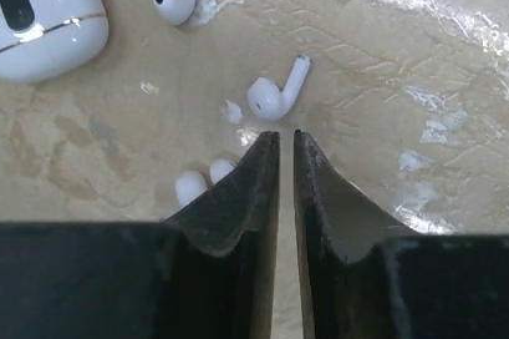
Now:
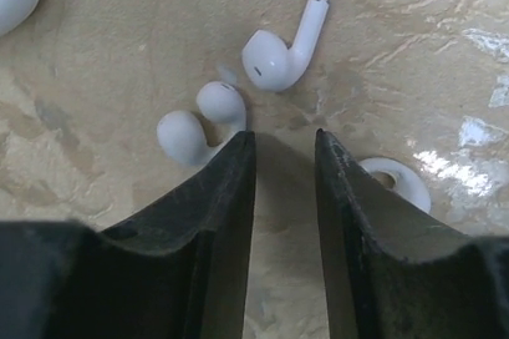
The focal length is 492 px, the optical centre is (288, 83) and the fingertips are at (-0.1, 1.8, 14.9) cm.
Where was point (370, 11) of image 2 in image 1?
[339, 69]
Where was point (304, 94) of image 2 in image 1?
[289, 125]
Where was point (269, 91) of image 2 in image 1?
[265, 121]
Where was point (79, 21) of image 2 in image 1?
[130, 62]
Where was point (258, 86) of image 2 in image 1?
[257, 116]
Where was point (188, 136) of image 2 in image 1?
[202, 151]
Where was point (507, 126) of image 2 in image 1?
[432, 157]
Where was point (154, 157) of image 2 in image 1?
[175, 166]
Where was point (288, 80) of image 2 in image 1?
[279, 113]
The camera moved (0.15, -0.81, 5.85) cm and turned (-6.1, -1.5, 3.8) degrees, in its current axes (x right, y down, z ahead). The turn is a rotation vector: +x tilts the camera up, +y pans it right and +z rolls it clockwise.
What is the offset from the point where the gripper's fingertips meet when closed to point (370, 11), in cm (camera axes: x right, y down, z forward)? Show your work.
Same point in image 1: (339, 69)
Lens distortion: small
Without the rotation = (339, 69) rotated by (6.1, 1.5, -3.8) degrees = (350, 12)
Parallax in x = 350 - 370 = -20 px
Pixels from centre = 350 - 288 = 62 px
Depth = (focal length × move right - pixels from centre × move ahead) / parallax = (492 × 0.15 - 62 × 5.85) / (-20) = (73.8 - 362.7) / (-20) = -288.9 / (-20) = 14.4 cm
Right of the camera = (x - centre x) × depth / focal length = (370 - 288) × 14.4 / 492 = 2.4 cm
Down from the camera = (y - centre y) × depth / focal length = (11 - 83) × 14.4 / 492 = -2.1 cm
From the fingertips = (right, down, depth) - fingertips = (2.4, -2.1, 14.4) - (-0.1, 1.8, 14.9) = (2.5, -3.9, -0.5) cm
Between the fingers? no
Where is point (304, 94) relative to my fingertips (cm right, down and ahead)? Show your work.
Same point in image 1: (289, 125)
Lens distortion: small
Without the rotation = (289, 125) rotated by (6.1, 1.5, -3.8) degrees = (303, 72)
Parallax in y = 72 - 94 = -22 px
Pixels from centre = 72 - 83 = -11 px
Depth = (focal length × move down - pixels from centre × move ahead) / parallax = (492 × (-0.81) - (-11) × 5.85) / (-22) = (-398.52 - (-64.35)) / (-22) = -334.17 / (-22) = 15.2 cm
Right of the camera = (x - centre x) × depth / focal length = (304 - 288) × 15.2 / 492 = 0.5 cm
Down from the camera = (y - centre y) × depth / focal length = (94 - 83) × 15.2 / 492 = 0.3 cm
From the fingertips = (right, down, depth) - fingertips = (0.5, 0.3, 15.2) - (-0.1, 1.8, 14.9) = (0.6, -1.5, 0.3) cm
Between the fingers? maybe
